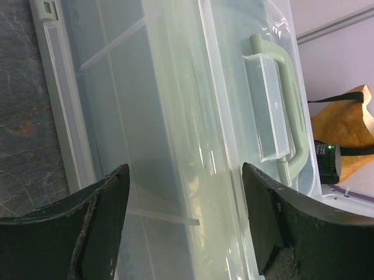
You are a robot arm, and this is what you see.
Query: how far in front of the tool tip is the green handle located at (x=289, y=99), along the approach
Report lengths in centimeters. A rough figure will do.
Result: Roughly 8 centimeters.
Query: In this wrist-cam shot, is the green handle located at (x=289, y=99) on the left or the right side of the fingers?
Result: It's right for the green handle located at (x=289, y=99).
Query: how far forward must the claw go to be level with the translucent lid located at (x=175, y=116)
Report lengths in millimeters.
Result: About 12 millimeters, forward only.
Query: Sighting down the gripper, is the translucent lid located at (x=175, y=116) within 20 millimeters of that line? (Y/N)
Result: N
